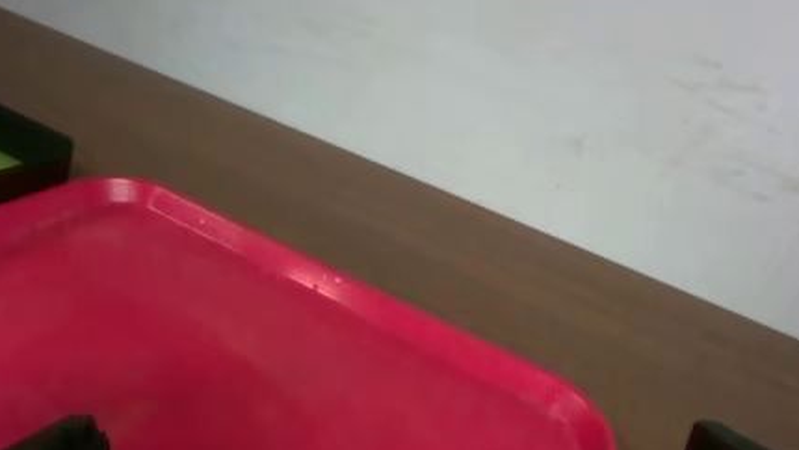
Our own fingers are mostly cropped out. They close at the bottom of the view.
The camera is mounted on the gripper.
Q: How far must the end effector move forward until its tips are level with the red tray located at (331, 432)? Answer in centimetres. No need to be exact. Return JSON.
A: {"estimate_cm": 17}
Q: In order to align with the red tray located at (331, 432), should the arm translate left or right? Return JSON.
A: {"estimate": "left"}
